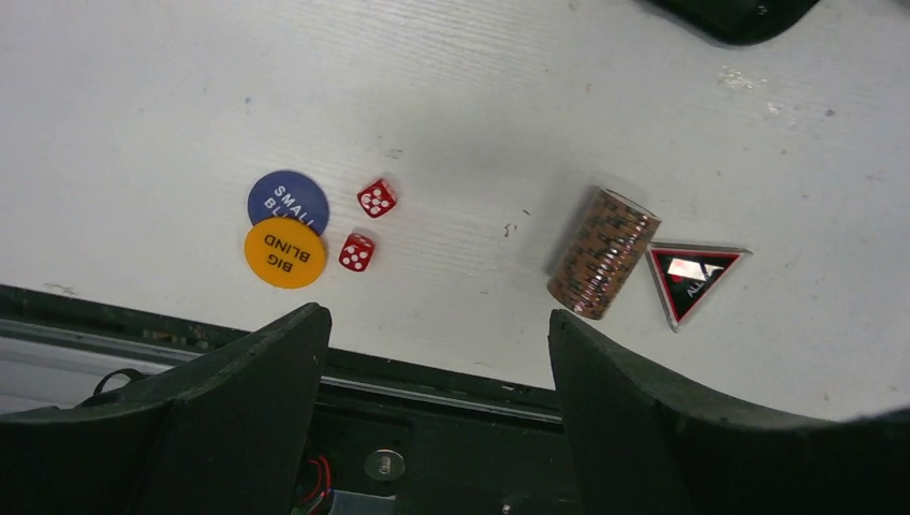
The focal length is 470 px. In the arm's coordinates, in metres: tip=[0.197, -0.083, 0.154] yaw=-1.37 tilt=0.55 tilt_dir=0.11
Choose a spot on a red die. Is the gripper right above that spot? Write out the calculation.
Red die: pixel (377, 199)
Going straight down, the gripper lands at: (432, 213)
Gap right in the picture ≈ -0.032 m
Gap up in the picture ≈ 0.012 m
Picture right, in the arm's axes = (cos(yaw), sin(yaw)) = (cos(-1.37), sin(-1.37)) = (0.199, -0.980)
Picture up, in the arm's axes = (-sin(yaw), cos(yaw)) = (0.980, 0.199)
Move = gap right × picture right + gap up × picture up = -0.032 × (0.199, -0.980) + 0.012 × (0.980, 0.199) = (0.005, 0.034) m
Goal = tip + move = (0.197, -0.083) + (0.005, 0.034) = (0.202, -0.049) m
Length of the move = √(0.005² + 0.034²) = 0.034 m
Lined up (within 0.02 m)? 0.034 ≥ 0.02, so no
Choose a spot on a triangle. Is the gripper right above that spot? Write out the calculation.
Triangle: pixel (690, 267)
Going straight down, the gripper lands at: (432, 213)
Gap right in the picture ≈ 0.164 m
Gap up in the picture ≈ -0.033 m
Picture right, in the arm's axes = (cos(yaw), sin(yaw)) = (cos(-1.37), sin(-1.37)) = (0.199, -0.980)
Picture up, in the arm's axes = (-sin(yaw), cos(yaw)) = (0.980, 0.199)
Move = gap right × picture right + gap up × picture up = 0.164 × (0.199, -0.980) + (-0.033) × (0.980, 0.199) = (0.000, -0.167) m
Goal = tip + move = (0.197, -0.083) + (0.000, -0.167) = (0.197, -0.250) m
Length of the move = √(0.000² + (-0.167)²) = 0.167 m
Lined up (within 0.02 m)? 0.167 ≥ 0.02, so no
